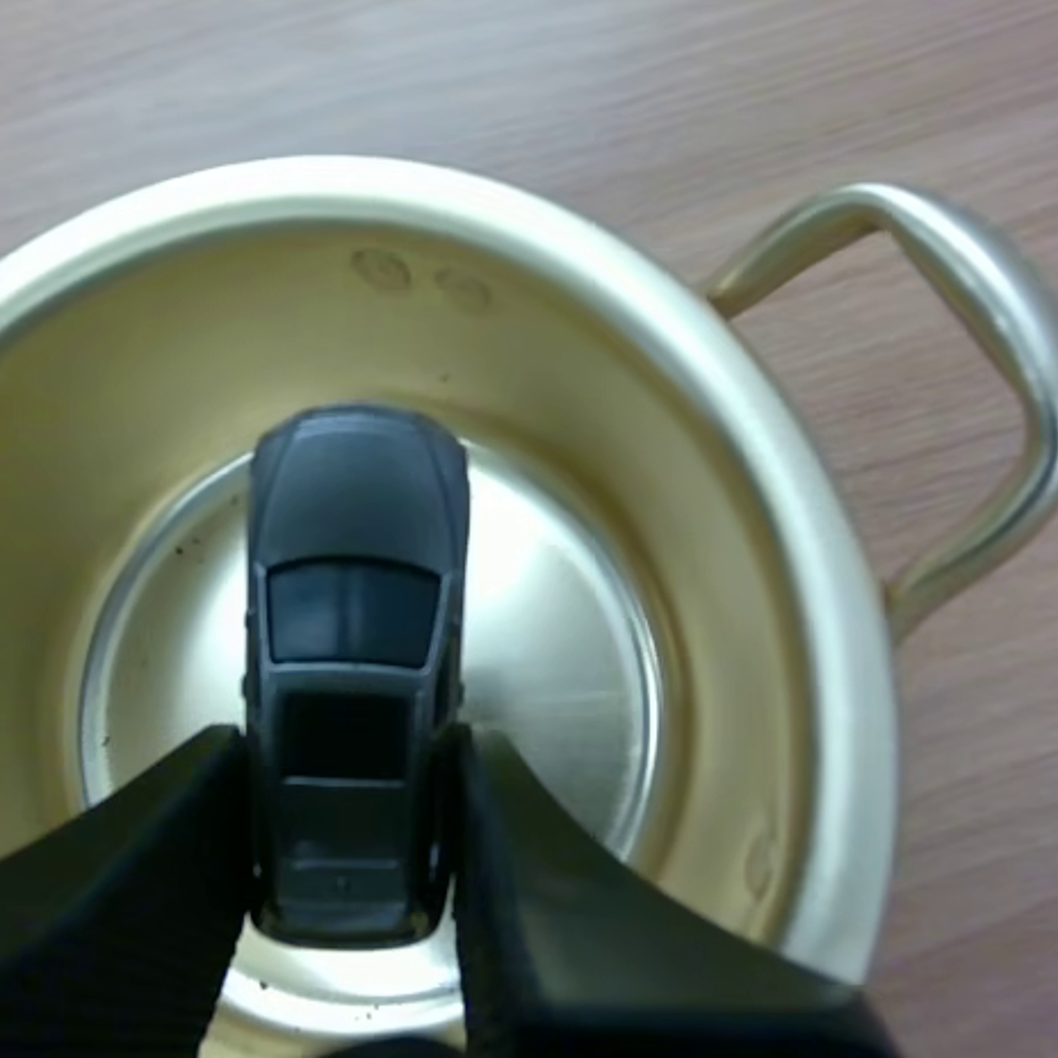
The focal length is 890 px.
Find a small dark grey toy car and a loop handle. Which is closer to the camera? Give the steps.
Small dark grey toy car: at (356, 646), depth ≈ 9.7 cm
Loop handle: at (993, 397), depth ≈ 18.2 cm
Compare the depths: 9.7 < 18.2
Answer: small dark grey toy car
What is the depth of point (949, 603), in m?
0.174
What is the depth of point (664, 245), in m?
0.200
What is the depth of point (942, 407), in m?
0.183
